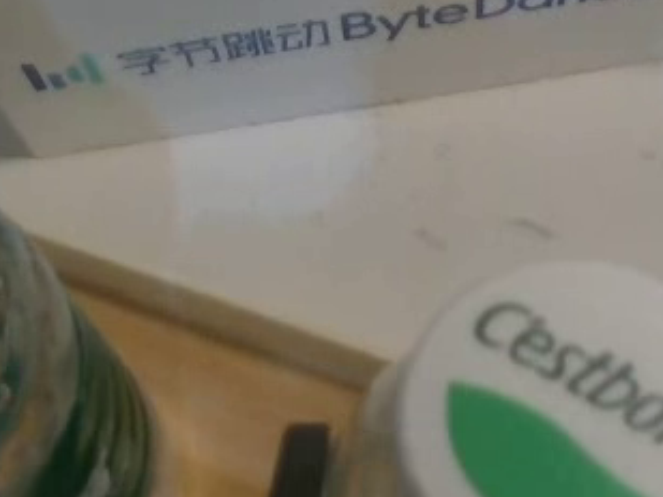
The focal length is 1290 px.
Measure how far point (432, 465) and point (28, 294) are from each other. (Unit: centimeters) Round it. I get 9 cm.
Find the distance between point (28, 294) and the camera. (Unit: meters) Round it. About 0.20 m from the camera.
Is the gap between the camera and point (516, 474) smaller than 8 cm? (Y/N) N.
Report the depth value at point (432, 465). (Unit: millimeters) Looks like 135 mm.
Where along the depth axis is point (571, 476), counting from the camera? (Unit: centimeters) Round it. Around 13 cm.
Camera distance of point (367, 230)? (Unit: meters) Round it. The camera is 0.33 m from point (367, 230).
